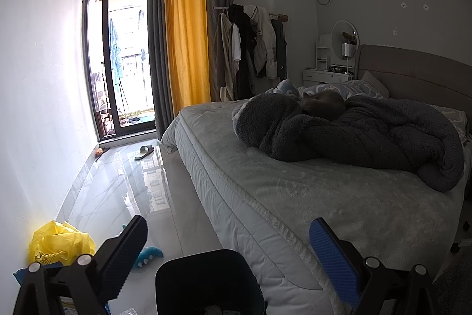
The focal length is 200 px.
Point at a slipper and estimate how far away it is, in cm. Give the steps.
Location: (146, 150)
Edge pixels: (134, 157), (152, 145)
Span in pixels = √((152 - 134)² + (157 - 145)²) = 22 px
True span ≈ 19.6 cm
Distance = focal length × true span / span in pixels = 200 × 19.6 / 22 = 178.2 cm
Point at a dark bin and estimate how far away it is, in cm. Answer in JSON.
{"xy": [191, 283], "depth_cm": 47.2}
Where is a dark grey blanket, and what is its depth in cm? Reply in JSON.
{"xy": [378, 133], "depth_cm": 49.7}
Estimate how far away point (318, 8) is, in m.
2.087
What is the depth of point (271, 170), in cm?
48.9
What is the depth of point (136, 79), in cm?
204.1
